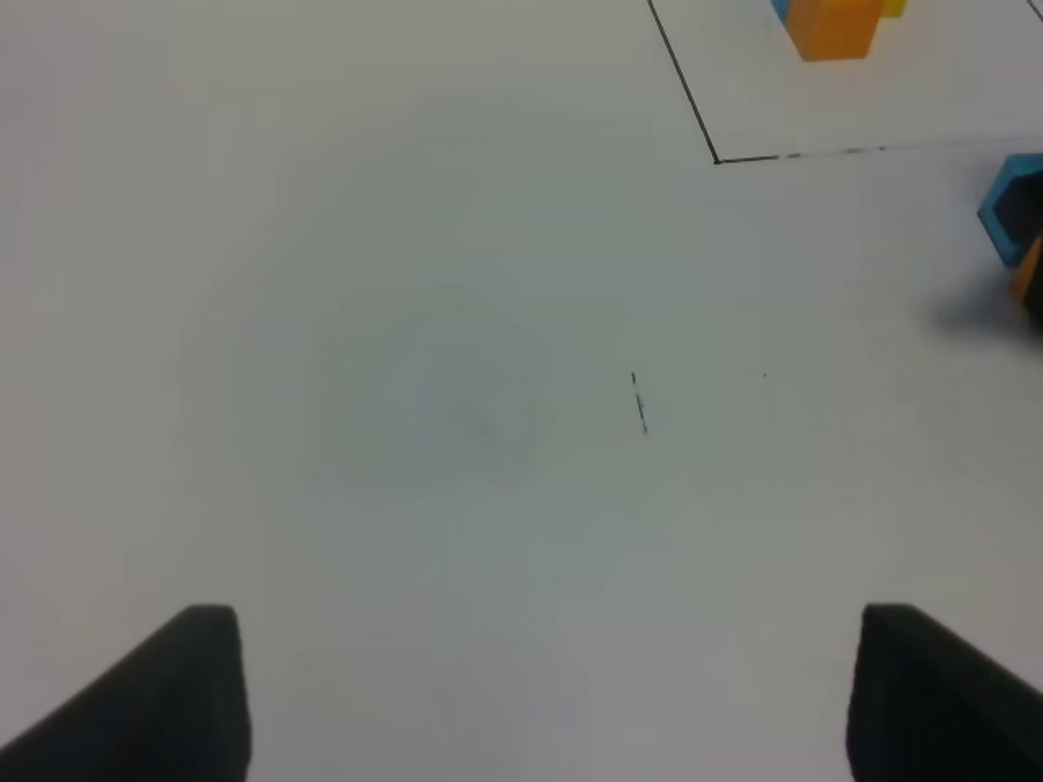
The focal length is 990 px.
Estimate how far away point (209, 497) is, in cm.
40.2
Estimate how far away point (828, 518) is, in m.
0.408
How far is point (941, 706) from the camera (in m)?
0.100
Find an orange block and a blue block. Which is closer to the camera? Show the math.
Orange block: pixel (827, 28), depth ≈ 57.5 cm
Blue block: pixel (1019, 163), depth ≈ 48.1 cm
Compare the depths: 48.1 < 57.5
Closer: blue block
